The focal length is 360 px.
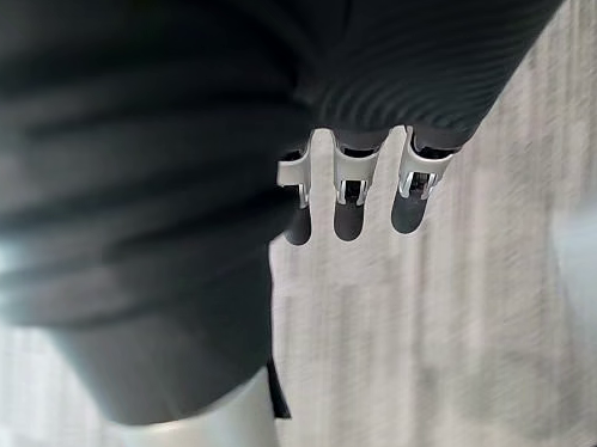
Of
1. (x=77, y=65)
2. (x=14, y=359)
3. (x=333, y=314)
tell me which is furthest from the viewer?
(x=14, y=359)

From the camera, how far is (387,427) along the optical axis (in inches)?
22.66

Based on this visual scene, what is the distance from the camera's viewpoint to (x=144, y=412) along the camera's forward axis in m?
0.059

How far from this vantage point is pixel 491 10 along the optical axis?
0.066 m

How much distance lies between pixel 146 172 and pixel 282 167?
0.306ft

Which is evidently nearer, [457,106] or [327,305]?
[457,106]

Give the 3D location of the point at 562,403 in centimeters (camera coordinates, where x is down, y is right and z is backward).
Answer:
(25.8, 38.0, -47.6)

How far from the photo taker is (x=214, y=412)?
61 millimetres

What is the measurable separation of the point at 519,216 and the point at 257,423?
576 millimetres

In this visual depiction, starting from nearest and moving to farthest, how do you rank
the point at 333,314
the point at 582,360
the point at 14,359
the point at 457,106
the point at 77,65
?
the point at 77,65 < the point at 457,106 < the point at 582,360 < the point at 333,314 < the point at 14,359

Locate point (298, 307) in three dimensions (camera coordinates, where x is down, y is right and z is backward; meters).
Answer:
(0.159, 0.000, -0.669)

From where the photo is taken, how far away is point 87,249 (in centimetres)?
5.0

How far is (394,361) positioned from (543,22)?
1.918 ft

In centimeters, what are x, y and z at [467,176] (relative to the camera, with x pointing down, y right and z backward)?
(-7.3, 26.5, -56.7)

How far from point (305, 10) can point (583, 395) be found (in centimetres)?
63.5

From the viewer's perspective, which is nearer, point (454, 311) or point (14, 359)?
point (454, 311)

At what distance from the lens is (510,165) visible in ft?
1.782

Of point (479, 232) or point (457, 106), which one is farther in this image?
point (479, 232)

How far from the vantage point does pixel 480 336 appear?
0.532 m

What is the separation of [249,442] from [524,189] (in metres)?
0.588

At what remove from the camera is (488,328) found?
0.529m

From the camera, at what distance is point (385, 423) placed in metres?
0.577

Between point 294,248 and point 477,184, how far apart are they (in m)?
0.329
